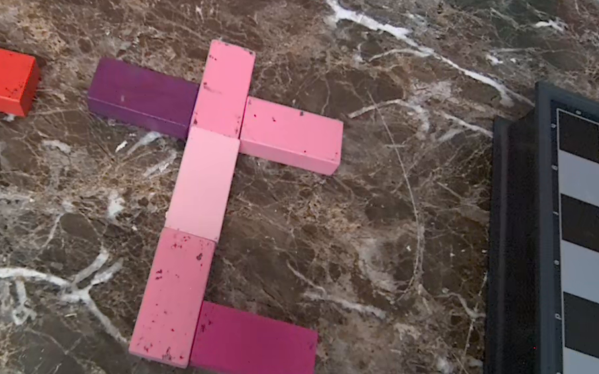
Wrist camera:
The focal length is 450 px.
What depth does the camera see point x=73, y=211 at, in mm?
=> Point x=73, y=211 sits about 220 millimeters away.
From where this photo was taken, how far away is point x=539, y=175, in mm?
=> Estimated at 284 millimeters.
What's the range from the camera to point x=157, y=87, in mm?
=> Approximately 251 millimeters.
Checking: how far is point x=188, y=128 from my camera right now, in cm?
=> About 24.9 centimeters.
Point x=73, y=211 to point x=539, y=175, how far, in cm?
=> Roughly 26.1 centimeters.
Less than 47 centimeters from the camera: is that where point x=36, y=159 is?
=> yes
